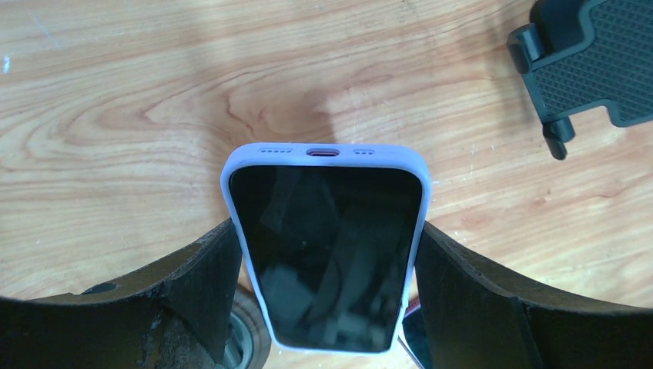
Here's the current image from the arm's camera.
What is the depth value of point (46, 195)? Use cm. About 16.4 centimeters
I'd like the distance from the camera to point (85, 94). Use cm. About 15.5 centimeters
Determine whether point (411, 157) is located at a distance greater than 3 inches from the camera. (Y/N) Y
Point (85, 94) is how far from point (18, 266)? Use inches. About 3.9 inches
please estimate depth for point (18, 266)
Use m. About 0.171 meters
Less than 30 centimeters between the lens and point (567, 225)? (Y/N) Y
